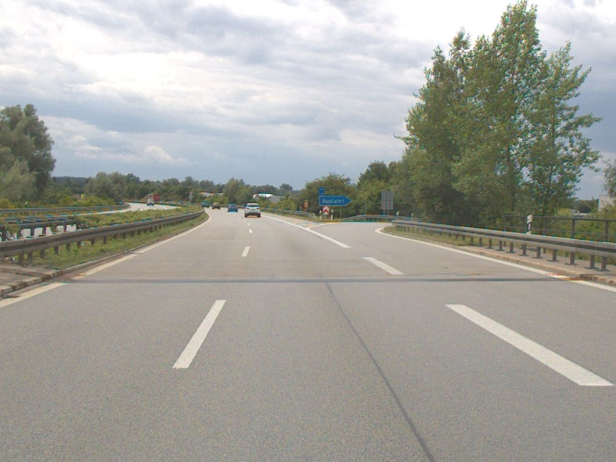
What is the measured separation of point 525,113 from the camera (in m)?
38.4

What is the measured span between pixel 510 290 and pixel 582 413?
9.52 m

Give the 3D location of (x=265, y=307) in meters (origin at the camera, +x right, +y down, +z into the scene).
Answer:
(-0.68, 1.16, 13.38)

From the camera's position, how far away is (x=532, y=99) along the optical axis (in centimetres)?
4003

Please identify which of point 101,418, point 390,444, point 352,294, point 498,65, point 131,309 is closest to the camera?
point 390,444

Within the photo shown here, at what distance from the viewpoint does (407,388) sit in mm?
7289

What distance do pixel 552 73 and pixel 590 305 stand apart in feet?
98.3

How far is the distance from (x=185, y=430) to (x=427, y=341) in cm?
437

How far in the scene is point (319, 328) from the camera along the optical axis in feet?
35.7

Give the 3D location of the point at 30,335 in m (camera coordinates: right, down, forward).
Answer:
(-3.44, 1.24, 10.42)

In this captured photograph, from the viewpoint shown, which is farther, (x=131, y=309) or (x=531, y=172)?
(x=531, y=172)

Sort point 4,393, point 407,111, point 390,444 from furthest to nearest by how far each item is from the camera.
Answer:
point 407,111, point 4,393, point 390,444

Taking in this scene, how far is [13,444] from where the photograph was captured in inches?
219

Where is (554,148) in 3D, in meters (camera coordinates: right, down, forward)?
(11.33, -3.60, 38.18)

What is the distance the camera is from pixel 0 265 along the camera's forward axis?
18.4m

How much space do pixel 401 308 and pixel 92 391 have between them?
6.82 m

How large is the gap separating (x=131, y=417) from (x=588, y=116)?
37200mm

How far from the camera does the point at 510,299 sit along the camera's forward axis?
46.1 ft

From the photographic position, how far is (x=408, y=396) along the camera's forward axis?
708cm

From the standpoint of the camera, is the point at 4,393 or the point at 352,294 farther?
the point at 352,294

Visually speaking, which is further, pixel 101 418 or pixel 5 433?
pixel 101 418

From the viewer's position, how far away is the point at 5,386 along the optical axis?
24.1 feet

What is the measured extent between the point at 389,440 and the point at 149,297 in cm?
977
